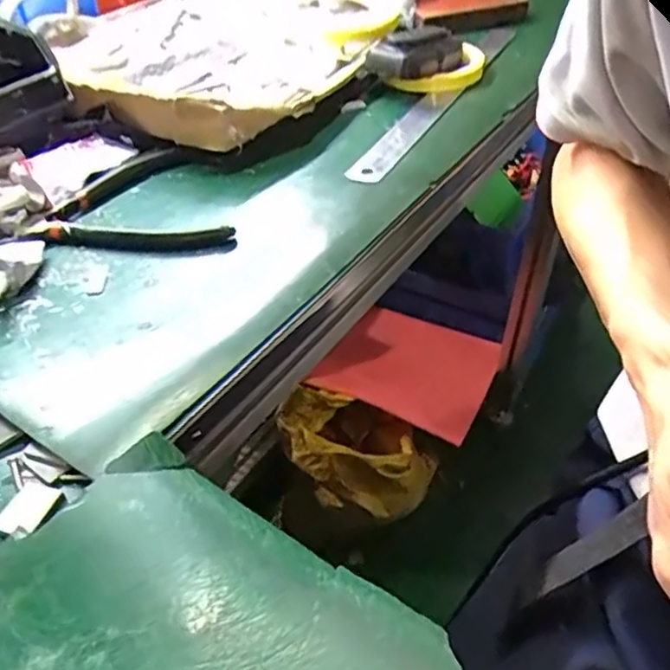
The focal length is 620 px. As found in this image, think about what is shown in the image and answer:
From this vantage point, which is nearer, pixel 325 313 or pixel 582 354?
pixel 325 313

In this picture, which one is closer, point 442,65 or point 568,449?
point 442,65

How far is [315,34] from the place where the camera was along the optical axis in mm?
565

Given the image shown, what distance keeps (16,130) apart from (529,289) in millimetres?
738

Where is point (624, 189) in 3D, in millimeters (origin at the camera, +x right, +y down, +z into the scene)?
(166, -84, 357)

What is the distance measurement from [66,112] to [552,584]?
440 mm

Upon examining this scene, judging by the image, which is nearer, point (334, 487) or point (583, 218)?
point (583, 218)

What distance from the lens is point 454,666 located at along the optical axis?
20.7 centimetres

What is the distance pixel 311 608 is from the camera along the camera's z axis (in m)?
0.219

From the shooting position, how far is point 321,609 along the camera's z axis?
0.717 ft

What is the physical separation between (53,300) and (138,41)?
0.321 meters

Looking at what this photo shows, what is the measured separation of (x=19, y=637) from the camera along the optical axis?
209 mm

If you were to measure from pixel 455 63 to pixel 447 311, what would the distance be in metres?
0.646

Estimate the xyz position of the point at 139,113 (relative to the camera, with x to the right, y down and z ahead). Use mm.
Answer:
(-135, -153, 430)

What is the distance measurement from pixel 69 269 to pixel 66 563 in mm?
186

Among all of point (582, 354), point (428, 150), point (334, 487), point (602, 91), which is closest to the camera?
point (602, 91)

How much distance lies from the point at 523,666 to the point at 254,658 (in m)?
0.219

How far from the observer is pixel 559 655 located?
0.352 meters

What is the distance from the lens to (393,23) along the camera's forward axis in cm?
56.3

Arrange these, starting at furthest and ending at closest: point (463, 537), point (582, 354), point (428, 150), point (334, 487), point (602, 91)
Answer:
point (582, 354) > point (463, 537) > point (334, 487) > point (428, 150) > point (602, 91)

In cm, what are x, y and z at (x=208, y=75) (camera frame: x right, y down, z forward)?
(-10.2, -20.8, 50.1)

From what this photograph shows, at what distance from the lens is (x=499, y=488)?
114.3 centimetres

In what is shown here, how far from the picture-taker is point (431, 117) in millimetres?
486
